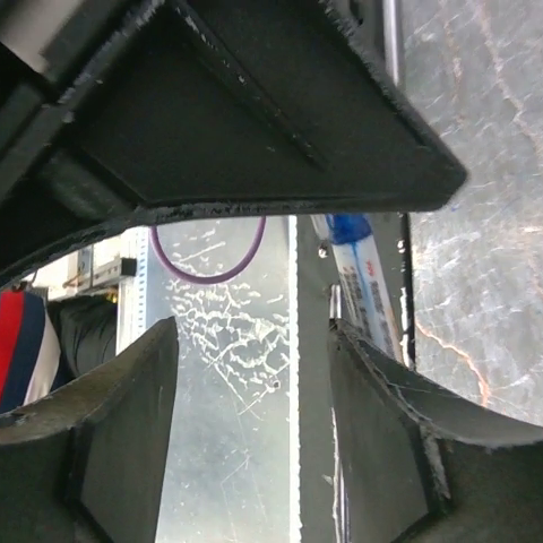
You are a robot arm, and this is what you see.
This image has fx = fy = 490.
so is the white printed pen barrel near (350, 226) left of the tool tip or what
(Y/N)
N
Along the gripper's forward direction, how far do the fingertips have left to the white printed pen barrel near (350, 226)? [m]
about 0.006 m
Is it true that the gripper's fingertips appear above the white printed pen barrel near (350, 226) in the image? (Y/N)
N
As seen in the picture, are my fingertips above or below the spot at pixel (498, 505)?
above
